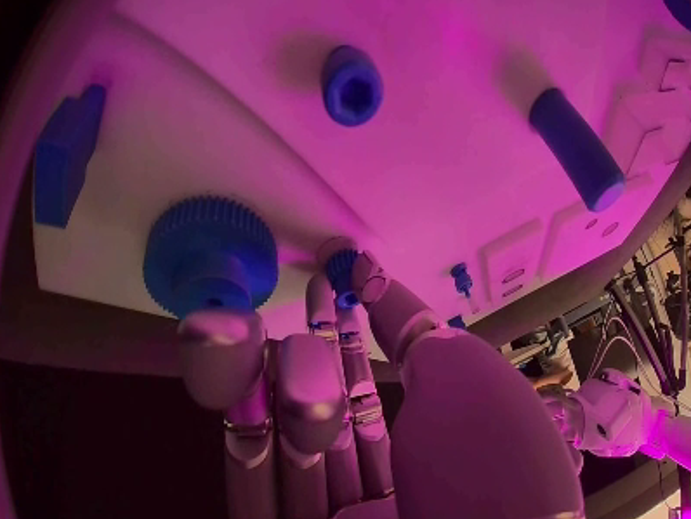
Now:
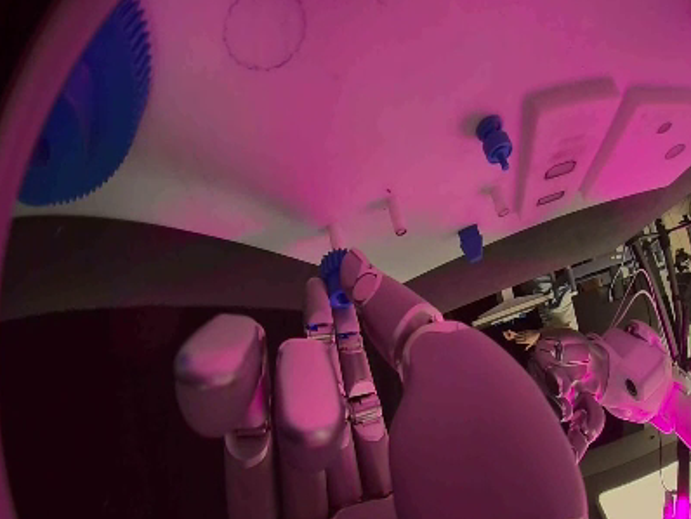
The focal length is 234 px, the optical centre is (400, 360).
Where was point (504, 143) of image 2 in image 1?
[467, 281]
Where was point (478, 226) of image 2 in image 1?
[461, 316]
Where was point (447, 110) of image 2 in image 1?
[429, 270]
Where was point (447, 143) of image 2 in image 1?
[431, 283]
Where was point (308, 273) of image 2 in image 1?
hidden
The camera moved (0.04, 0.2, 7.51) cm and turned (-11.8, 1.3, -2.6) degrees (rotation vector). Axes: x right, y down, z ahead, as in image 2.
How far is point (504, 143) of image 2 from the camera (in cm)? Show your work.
Same point in image 1: (467, 281)
Lens distortion: too large to triangulate
Depth ~ 8.8 cm
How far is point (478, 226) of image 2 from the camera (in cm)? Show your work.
Same point in image 1: (461, 316)
Lens distortion: too large to triangulate
Depth ~ 20.0 cm
